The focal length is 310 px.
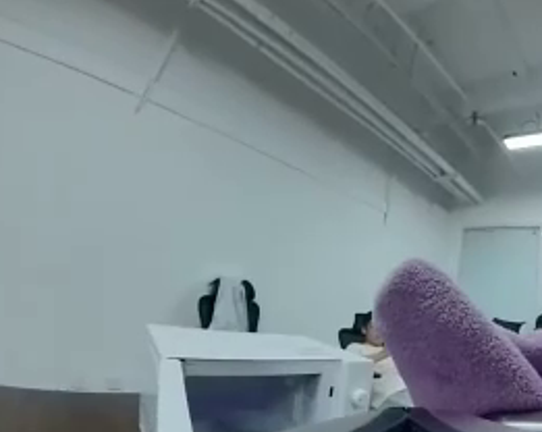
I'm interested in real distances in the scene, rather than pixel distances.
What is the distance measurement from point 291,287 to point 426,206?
2.238m

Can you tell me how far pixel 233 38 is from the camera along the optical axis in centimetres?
257.5

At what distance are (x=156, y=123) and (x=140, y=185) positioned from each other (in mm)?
434

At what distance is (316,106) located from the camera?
116.47 inches

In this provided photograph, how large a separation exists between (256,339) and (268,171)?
6.569 ft

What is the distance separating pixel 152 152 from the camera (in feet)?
7.256

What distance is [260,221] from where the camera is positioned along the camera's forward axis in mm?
2549

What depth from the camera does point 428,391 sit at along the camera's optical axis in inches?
3.99

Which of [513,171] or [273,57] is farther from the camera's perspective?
[513,171]

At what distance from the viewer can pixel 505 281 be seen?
2930mm

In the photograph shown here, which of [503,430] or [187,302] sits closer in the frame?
[503,430]

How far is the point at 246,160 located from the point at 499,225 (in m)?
3.095

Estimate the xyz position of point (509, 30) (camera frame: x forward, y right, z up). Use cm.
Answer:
(216.9, 201.3, 186.8)

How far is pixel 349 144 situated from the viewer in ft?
10.267

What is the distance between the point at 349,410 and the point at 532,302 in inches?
134.23

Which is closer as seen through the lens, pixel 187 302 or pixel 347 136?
pixel 187 302

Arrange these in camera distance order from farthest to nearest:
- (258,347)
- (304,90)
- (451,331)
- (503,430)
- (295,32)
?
(304,90) > (295,32) > (258,347) > (451,331) > (503,430)

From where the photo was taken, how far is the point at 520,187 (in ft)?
10.176

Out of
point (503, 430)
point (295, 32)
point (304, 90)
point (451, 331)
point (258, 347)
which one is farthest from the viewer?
point (304, 90)

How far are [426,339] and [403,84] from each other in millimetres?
3565

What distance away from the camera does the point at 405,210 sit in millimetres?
3485

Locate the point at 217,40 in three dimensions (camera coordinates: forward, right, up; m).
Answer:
(2.502, -0.490, 1.367)

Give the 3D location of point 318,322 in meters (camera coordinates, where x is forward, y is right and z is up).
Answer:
(2.689, 0.384, -0.943)
